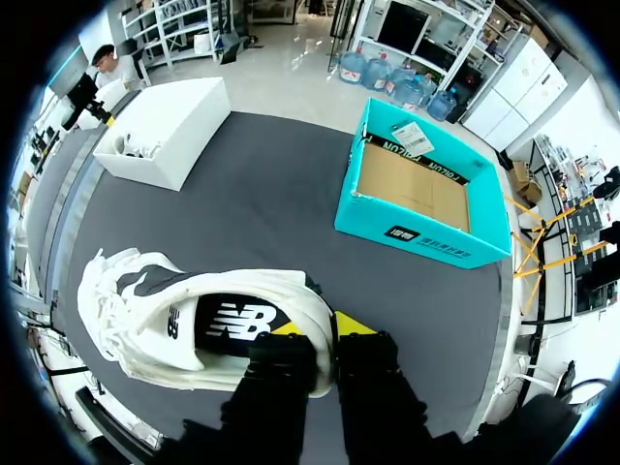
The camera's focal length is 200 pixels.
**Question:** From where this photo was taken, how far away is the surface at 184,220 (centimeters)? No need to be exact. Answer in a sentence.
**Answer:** The distance between the lens and the surface at 184,220 is 39 cm.

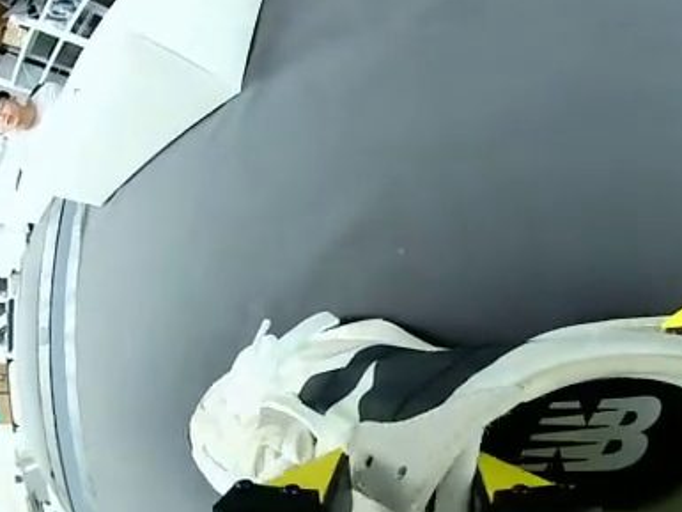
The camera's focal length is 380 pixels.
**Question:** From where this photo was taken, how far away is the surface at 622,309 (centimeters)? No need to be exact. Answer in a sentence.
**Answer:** The distance between the lens and the surface at 622,309 is 13 cm.

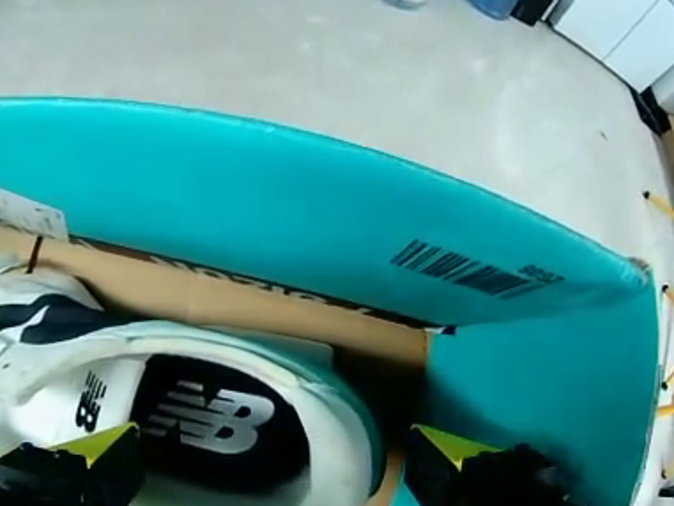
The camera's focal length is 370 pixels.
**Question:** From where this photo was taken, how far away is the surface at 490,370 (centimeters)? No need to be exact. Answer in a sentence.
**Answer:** The distance between the lens and the surface at 490,370 is 14 cm.

